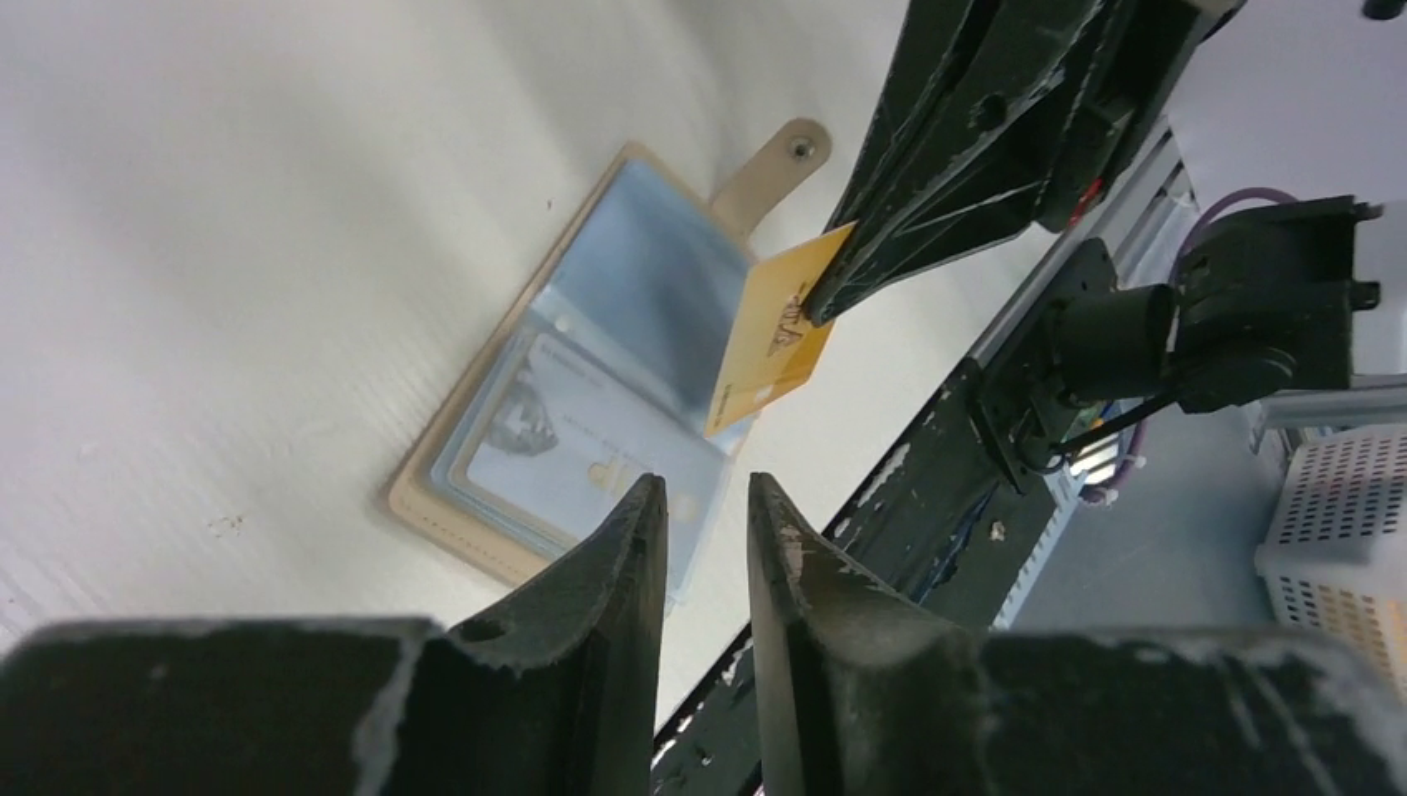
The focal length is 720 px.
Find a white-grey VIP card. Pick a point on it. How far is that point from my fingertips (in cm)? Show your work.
Where the fingertips would meet: pixel (705, 490), depth ≈ 14.9 cm
White-grey VIP card: pixel (578, 435), depth ≈ 23.3 cm
Ahead = object depth - fingertip depth = 23.3 - 14.9 = 8.4 cm
Right of the fingertips ≈ -4.2 cm
Down from the fingertips ≈ -0.7 cm
Total distance = sqrt(ahead^2 + right^2 + down^2) = sqrt(8.4^2 + (-4.2)^2 + (-0.7)^2) = 9.4 cm
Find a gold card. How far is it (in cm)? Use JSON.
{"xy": [774, 340], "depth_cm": 23.3}
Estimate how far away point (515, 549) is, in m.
0.220
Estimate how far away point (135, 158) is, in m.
0.177
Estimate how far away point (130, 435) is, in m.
0.172
